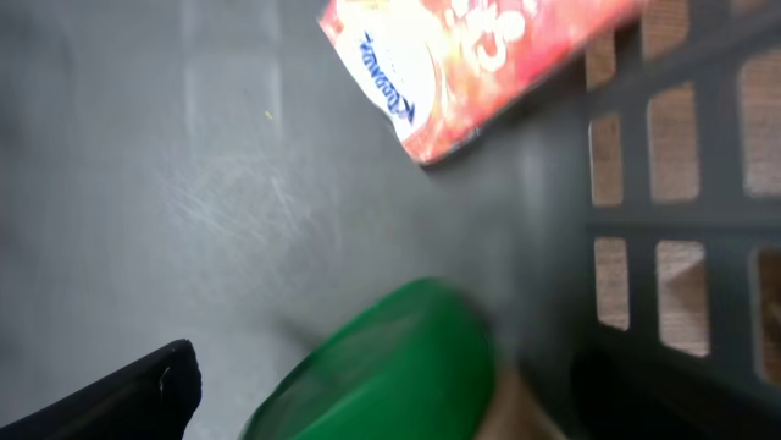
1. If the end effector wanted to touch the red tissue pack, how should it shift along each of its own axes? Give it in meters.
0.015 meters to the right, 0.065 meters up, 0.043 meters forward.
